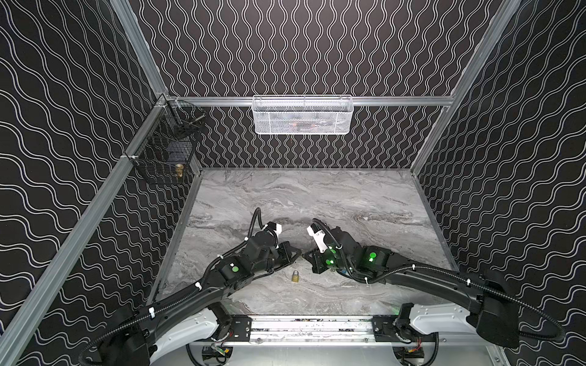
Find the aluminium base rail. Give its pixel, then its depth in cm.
(282, 331), 76.8 cm
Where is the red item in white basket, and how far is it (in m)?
(295, 123), 0.973 m
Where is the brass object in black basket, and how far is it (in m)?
(179, 166), 0.824 m
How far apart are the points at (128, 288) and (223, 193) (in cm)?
53.0
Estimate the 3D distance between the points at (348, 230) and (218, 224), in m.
0.57
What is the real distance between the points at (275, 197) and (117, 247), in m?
0.63
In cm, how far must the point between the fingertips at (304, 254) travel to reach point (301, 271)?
15.2
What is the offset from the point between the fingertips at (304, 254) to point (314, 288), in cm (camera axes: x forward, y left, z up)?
8.0, -4.1, -14.9
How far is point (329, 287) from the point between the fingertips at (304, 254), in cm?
19.4
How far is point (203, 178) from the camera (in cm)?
118.8
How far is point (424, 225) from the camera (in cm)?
100.8
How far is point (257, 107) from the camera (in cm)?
94.1
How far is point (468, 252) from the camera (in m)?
0.87
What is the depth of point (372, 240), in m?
0.96
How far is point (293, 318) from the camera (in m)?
0.79
